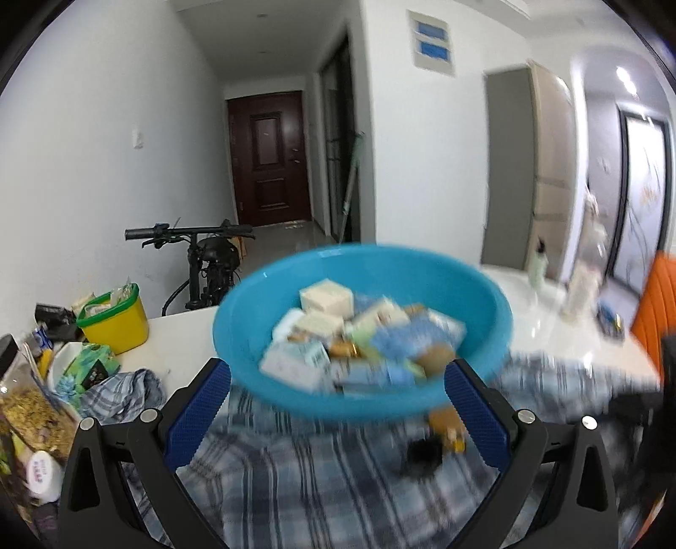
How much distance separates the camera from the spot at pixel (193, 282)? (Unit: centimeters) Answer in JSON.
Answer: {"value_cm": 80.1}
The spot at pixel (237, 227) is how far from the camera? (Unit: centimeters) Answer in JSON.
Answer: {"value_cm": 90.3}
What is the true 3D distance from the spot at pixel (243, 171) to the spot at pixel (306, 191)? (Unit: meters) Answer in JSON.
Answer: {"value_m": 1.053}
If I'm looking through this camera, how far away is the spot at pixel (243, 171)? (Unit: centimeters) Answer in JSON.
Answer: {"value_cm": 352.6}
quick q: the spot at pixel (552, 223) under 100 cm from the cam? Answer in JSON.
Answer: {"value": false}
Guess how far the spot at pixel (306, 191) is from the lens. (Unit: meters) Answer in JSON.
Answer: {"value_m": 3.907}
